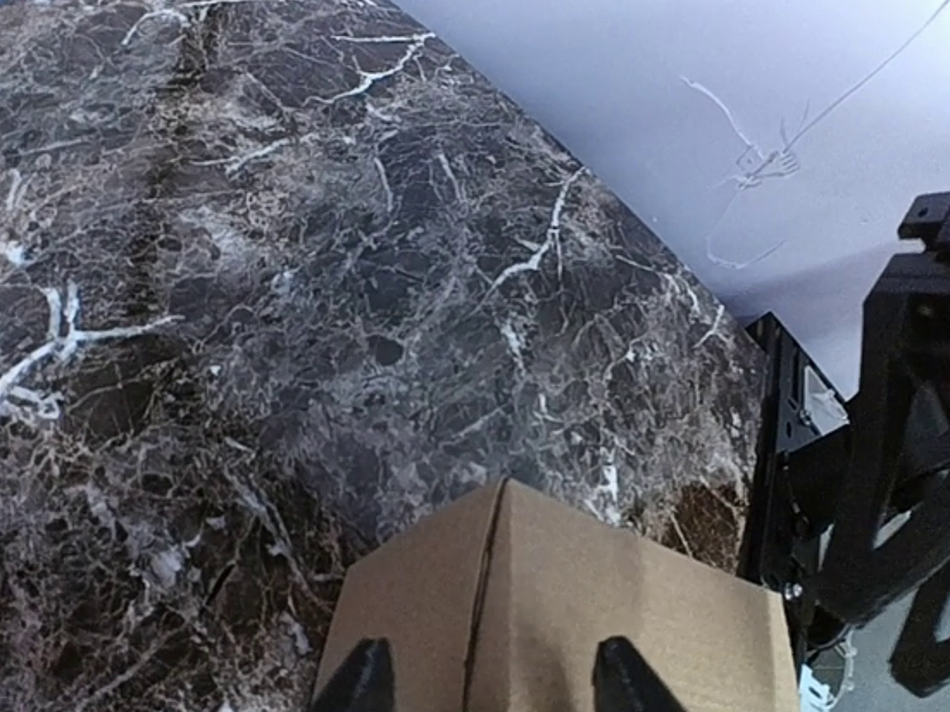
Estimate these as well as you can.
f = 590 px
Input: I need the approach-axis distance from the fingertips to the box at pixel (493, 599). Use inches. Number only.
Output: 0.8
